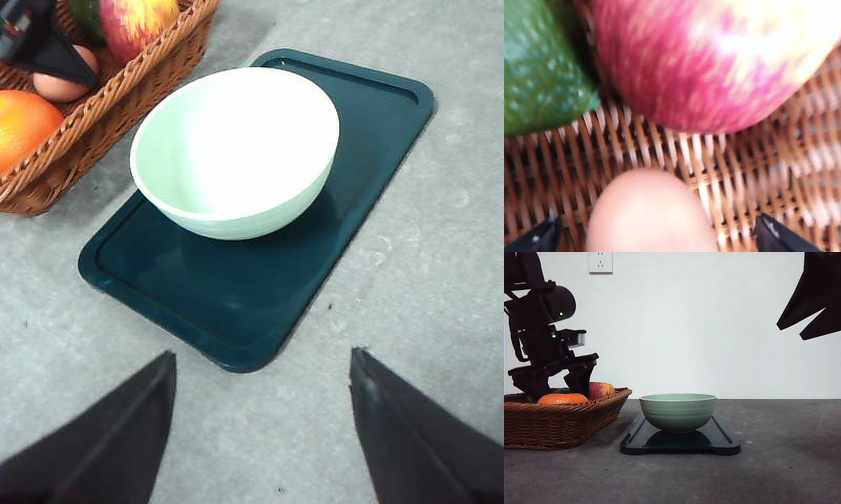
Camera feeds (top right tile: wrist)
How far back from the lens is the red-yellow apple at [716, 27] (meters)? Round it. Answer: about 0.08 meters
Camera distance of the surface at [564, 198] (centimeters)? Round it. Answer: about 14 centimeters
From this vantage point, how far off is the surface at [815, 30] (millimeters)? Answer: about 92 millimeters
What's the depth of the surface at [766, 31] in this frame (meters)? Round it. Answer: about 0.08 meters
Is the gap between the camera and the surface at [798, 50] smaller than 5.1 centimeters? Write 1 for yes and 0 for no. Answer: 0
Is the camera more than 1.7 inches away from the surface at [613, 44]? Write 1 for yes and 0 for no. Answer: 1
